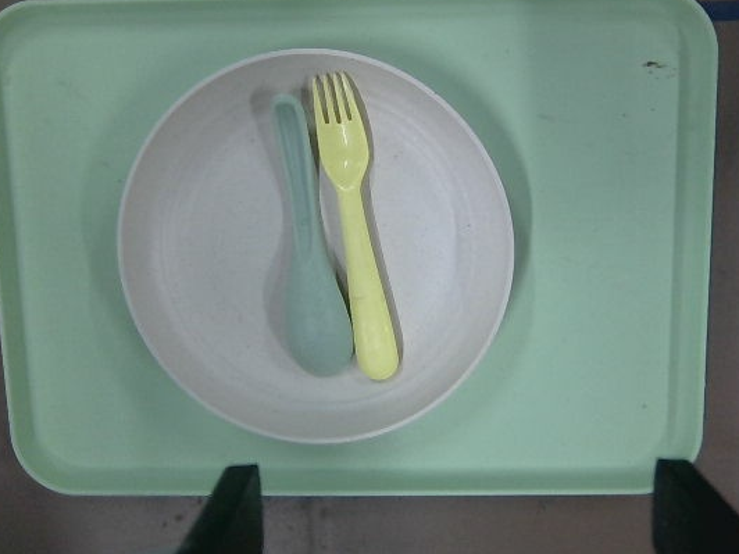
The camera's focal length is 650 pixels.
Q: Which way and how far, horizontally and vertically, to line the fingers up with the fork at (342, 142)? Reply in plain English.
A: Translate 2 inches to the left and 4 inches up.
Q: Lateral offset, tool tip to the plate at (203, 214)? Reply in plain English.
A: Something like 5 inches to the left.
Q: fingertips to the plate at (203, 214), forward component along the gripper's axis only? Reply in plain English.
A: Roughly 7 inches ahead of the tips.
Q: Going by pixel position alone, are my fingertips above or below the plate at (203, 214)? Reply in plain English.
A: The fingertips appear below the plate at (203, 214) in the shot.
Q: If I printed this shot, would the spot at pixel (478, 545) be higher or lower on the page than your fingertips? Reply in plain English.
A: The spot at pixel (478, 545) is lower in the shot.
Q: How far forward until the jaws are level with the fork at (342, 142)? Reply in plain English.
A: Approx. 7 inches.
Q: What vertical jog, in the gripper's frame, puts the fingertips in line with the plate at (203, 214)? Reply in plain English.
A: The plate at (203, 214) is 2 inches up.
